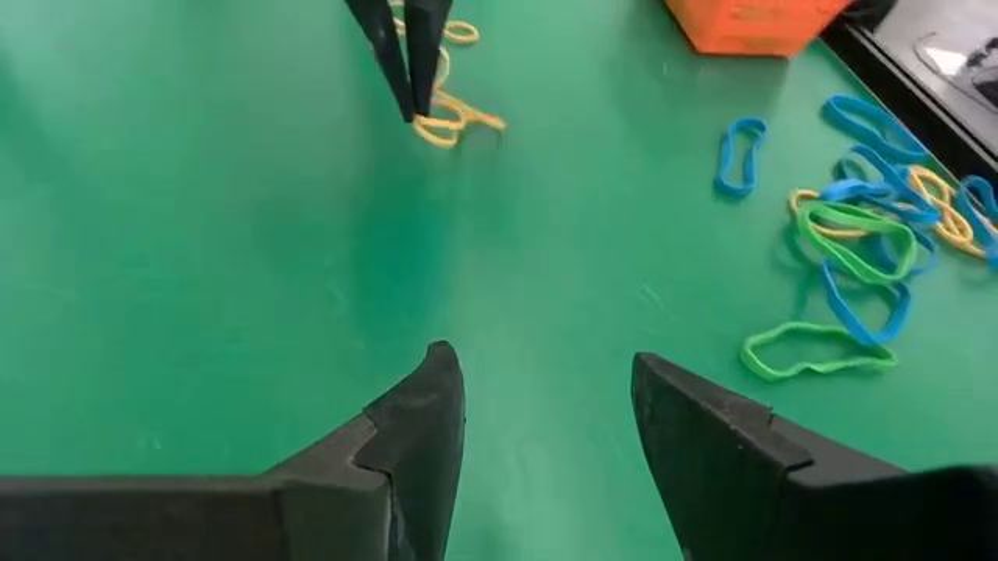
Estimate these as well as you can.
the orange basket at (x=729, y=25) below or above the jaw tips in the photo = above
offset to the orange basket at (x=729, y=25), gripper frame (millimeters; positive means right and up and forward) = (+150, +102, +311)
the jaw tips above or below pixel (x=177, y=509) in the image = above
